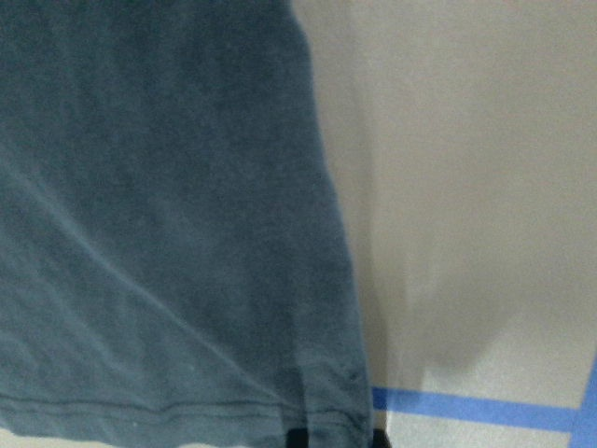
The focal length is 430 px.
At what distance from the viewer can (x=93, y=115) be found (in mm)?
126

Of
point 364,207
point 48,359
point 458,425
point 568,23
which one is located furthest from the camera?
point 48,359

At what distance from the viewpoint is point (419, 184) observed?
0.380 feet

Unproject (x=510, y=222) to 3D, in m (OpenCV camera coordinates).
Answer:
(0.056, 0.000, 0.115)

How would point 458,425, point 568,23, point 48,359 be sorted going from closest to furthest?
point 568,23 → point 458,425 → point 48,359

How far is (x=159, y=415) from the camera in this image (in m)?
0.169

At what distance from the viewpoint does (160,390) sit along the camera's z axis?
163mm

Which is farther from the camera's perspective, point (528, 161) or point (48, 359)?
point (48, 359)

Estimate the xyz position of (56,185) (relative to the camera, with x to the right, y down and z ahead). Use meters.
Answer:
(-0.076, -0.012, 0.135)

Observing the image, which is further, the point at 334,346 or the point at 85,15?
the point at 334,346

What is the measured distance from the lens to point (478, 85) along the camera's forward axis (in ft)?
0.340

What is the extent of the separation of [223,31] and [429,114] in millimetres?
56

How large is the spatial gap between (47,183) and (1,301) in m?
0.061

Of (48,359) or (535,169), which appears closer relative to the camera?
(535,169)

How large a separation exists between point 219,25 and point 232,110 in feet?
0.069

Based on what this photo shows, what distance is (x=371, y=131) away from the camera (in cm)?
11.3

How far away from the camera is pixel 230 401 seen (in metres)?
0.157

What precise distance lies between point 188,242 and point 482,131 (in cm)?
8.9

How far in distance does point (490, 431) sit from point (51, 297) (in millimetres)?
160

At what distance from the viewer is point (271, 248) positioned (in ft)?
0.424

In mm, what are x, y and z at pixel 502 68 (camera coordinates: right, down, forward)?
(48, -36, 101)

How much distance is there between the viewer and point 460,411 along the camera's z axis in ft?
0.465

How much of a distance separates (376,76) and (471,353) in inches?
3.44
